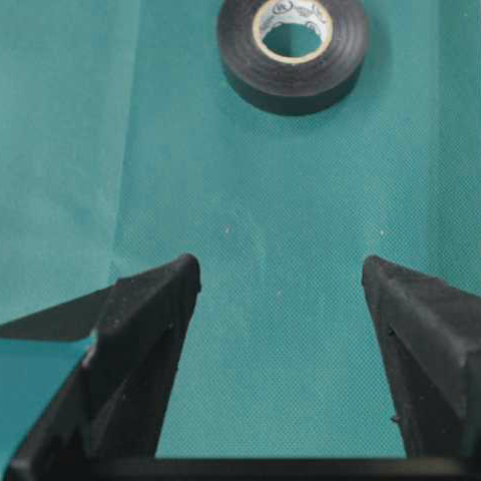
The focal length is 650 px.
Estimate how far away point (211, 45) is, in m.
0.316
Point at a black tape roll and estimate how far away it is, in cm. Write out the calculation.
Pixel: (285, 85)
Endpoints: (221, 57), (363, 57)
Size in the image = 363 - 221 = 142 px
Real size ~ 6.4 cm
Depth = focal length * real size / size in the image = 650 * 6.4 / 142 = 29.3 cm
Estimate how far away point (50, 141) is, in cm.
30.0
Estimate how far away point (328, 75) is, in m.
0.292
